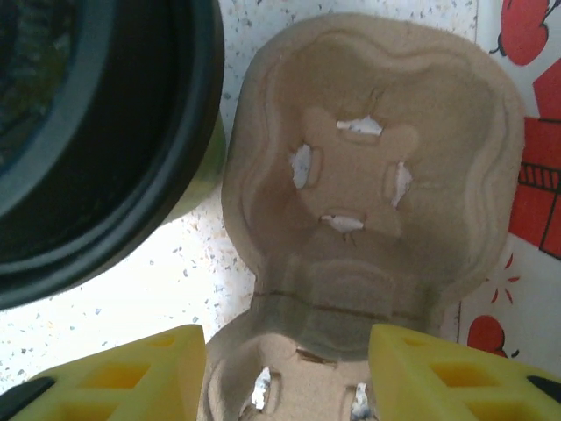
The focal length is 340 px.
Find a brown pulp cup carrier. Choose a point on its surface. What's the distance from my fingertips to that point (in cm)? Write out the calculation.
Where the fingertips would meet: at (286, 341), depth ≈ 9.3 cm
Brown pulp cup carrier: at (401, 118), depth ≈ 16.0 cm
Forward = object depth - fingertip depth = 16.0 - 9.3 = 6.7 cm
Right of the fingertips ≈ 5.5 cm
Down from the fingertips ≈ -7.9 cm
Straight-line distance = sqrt(forward^2 + right^2 + down^2) = sqrt(6.7^2 + 5.5^2 + (-7.9)^2) = 11.7 cm
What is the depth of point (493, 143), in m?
0.124
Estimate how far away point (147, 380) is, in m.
0.064
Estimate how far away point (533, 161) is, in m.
0.129
